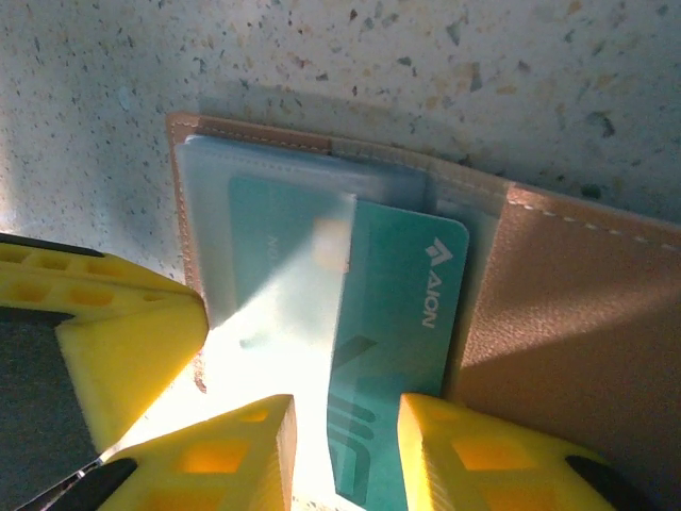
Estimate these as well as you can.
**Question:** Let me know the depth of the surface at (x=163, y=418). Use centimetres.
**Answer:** It's about 21.7 centimetres away.

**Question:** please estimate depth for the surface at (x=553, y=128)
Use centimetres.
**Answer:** 6.8 centimetres.

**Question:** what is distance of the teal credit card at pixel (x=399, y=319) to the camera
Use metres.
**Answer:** Around 0.087 metres.

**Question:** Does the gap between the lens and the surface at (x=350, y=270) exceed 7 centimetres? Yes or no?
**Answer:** yes

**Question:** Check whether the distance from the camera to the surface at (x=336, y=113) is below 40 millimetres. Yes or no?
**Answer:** no

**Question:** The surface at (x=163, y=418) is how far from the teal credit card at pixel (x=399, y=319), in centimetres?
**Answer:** ~18.2 centimetres

